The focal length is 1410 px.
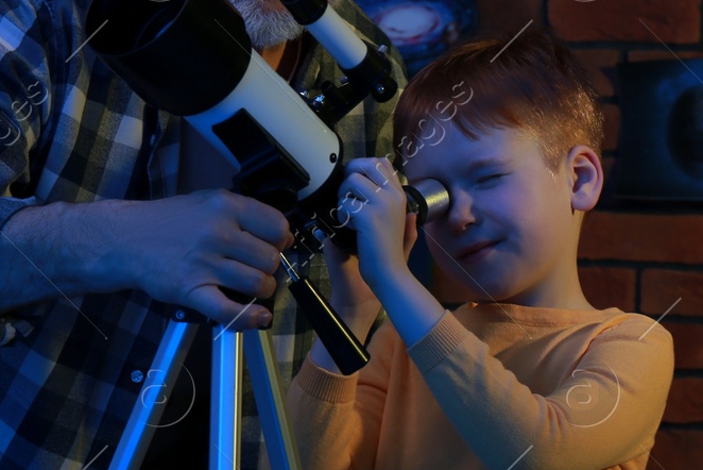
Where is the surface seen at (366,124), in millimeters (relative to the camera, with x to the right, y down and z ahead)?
(17, -121, 1544)

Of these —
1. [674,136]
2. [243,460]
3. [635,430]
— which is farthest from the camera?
[674,136]

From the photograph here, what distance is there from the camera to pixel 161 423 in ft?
4.51

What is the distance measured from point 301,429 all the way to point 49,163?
346 mm

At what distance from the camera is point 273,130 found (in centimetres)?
100

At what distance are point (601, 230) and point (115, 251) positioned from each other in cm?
141

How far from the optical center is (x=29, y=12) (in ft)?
4.17

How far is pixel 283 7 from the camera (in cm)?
134

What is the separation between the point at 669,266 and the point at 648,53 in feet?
1.14

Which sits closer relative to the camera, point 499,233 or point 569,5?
point 499,233

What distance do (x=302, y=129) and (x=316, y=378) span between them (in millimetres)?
303

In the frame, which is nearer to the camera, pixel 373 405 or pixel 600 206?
pixel 373 405

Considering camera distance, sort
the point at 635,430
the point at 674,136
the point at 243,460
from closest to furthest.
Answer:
the point at 635,430
the point at 243,460
the point at 674,136

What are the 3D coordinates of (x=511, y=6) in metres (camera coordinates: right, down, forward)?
(0.27, -0.38, 2.35)

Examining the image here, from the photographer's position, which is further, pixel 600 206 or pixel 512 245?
pixel 600 206

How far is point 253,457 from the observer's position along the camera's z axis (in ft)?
4.89

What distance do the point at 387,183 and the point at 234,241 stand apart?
0.15 metres

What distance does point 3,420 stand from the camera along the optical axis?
1.33 m

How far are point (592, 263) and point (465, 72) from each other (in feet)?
3.56

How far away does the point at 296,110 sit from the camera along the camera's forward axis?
101 centimetres

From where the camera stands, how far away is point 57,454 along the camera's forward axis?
1.33m

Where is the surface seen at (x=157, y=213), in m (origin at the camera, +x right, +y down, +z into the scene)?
(-0.14, -0.02, 1.01)

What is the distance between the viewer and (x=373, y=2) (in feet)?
7.87
